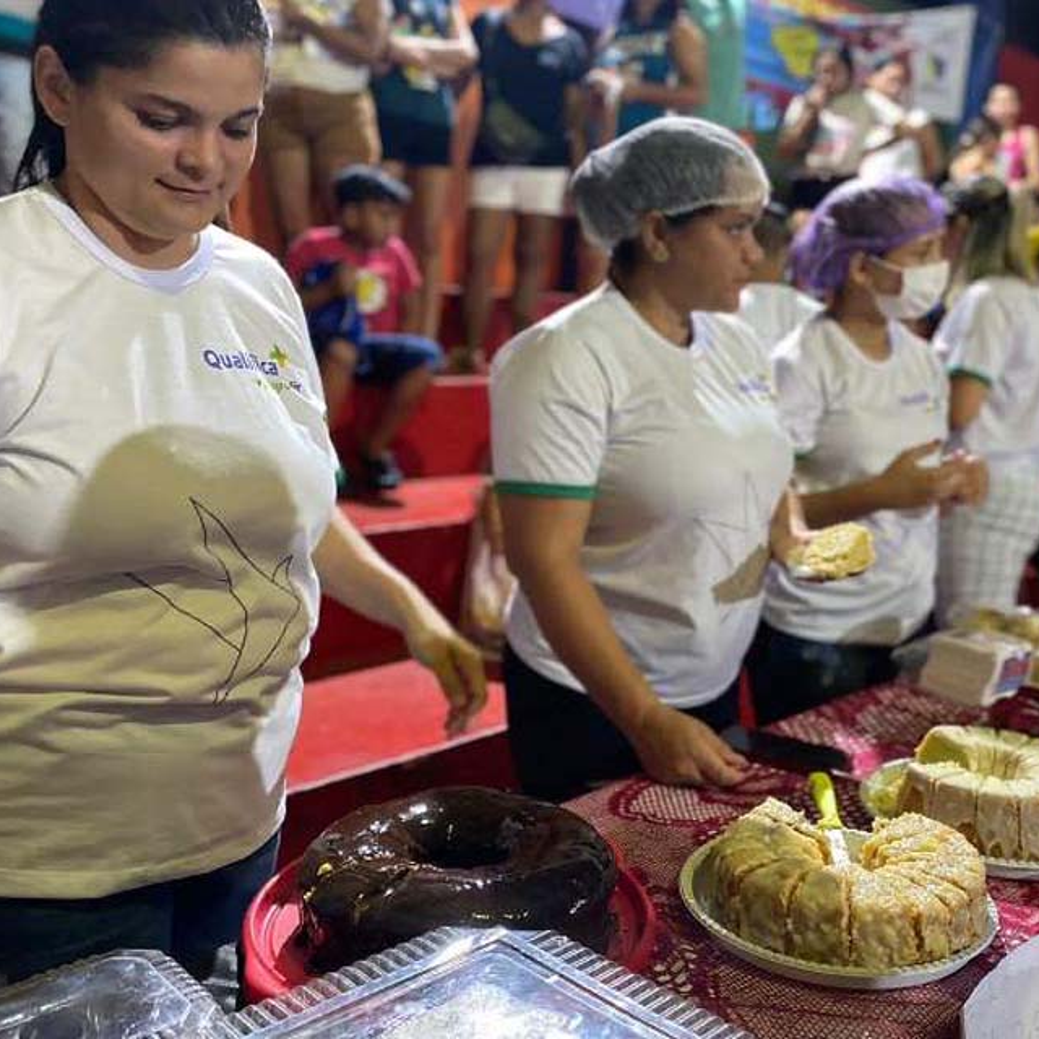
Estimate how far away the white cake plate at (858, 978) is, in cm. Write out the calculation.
Edges: (677, 877), (991, 944)
Physical size ≈ 29.3 cm
Apparent size = √((991 - 677)² + (944 - 877)²) = 321 px
Focal length ≈ 1320 px
Depth = focal length × physical size / apparent size = 1320 × 29.3 / 321 = 120.5 cm
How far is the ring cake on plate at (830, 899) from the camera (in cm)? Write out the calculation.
Edges: (705, 870), (990, 905)
Physical size ≈ 27.3 cm
Apparent size = √((990 - 705)² + (905 - 870)²) = 287 px
Depth = focal length × physical size / apparent size = 1320 × 27.3 / 287 = 125.6 cm
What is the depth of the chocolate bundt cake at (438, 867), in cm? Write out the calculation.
Edges: (297, 888), (616, 865)
Physical size ≈ 27.4 cm
Apparent size = √((616 - 297)² + (888 - 865)²) = 320 px
Depth = focal length × physical size / apparent size = 1320 × 27.4 / 320 = 113.0 cm
